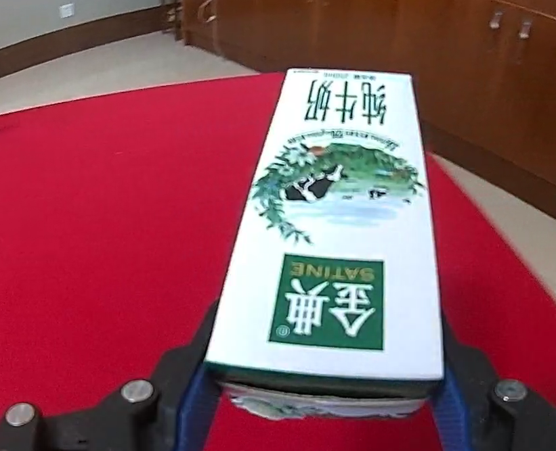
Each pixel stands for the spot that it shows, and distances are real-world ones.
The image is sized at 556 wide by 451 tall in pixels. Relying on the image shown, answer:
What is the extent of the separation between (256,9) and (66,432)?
73.98 inches

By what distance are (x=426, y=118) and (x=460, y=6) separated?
1.286 feet

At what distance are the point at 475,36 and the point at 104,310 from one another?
113.7 centimetres

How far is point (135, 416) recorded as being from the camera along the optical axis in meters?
0.07

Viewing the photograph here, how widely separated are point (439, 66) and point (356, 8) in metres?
0.38

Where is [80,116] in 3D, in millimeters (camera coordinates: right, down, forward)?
(-261, -137, 483)

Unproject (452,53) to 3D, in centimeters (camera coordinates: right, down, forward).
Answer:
(50.3, -50.5, 106.0)

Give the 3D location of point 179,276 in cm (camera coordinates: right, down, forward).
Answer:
(-6.7, 3.5, 27.1)

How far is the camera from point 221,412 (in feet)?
0.65

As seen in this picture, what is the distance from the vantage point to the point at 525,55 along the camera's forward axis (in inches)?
34.69

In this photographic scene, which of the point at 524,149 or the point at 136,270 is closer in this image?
the point at 136,270

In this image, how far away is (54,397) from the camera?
199 mm

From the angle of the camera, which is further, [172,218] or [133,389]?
[172,218]

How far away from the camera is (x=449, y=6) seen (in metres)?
0.99

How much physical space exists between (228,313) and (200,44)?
2345 millimetres

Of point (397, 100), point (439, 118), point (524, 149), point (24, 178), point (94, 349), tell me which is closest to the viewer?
point (397, 100)

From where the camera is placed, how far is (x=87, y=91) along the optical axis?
175.5 cm

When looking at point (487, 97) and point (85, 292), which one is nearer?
point (85, 292)

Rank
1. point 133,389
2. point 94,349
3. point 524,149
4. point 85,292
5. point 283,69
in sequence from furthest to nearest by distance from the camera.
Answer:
point 283,69 > point 524,149 > point 85,292 > point 94,349 > point 133,389

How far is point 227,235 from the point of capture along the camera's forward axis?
301 mm

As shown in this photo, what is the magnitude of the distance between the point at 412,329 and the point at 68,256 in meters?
0.28

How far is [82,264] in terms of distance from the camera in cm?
28.1

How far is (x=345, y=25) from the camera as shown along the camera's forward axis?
1326 millimetres
